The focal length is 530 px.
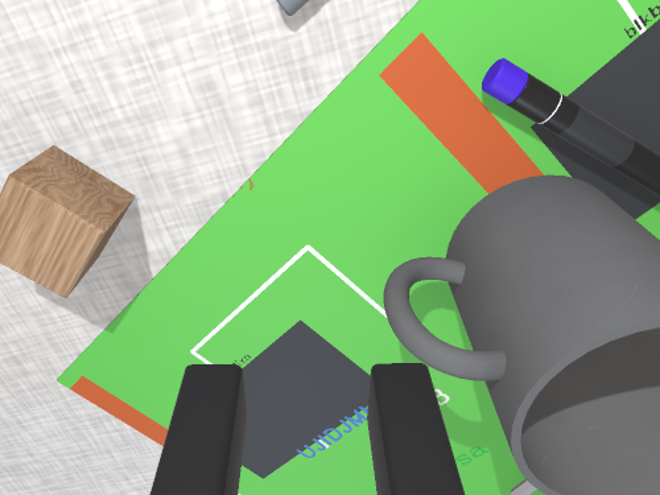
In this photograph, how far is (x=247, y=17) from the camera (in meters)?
0.21

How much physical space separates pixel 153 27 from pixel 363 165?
0.337 ft

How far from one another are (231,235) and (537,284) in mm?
139

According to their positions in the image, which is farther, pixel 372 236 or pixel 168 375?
pixel 168 375

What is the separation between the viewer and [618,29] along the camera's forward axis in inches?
8.36

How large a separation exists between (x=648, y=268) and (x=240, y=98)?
0.16 meters

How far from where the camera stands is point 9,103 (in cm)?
22.5

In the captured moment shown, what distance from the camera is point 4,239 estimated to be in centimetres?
21.0

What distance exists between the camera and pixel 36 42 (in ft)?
0.70

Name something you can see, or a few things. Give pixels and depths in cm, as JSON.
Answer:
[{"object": "marker", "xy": [597, 137], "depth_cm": 21.8}, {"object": "mug", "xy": [562, 302], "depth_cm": 16.6}, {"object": "cube", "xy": [53, 219], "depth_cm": 20.6}]

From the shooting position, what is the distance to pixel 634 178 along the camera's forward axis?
0.753ft

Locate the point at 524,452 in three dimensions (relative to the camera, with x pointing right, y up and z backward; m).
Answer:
(0.067, -0.071, -0.182)

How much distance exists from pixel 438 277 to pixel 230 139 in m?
0.11

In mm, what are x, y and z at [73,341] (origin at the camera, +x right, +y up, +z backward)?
(-142, -52, -285)

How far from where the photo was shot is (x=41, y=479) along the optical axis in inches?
13.37

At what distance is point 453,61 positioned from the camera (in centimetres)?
21.7
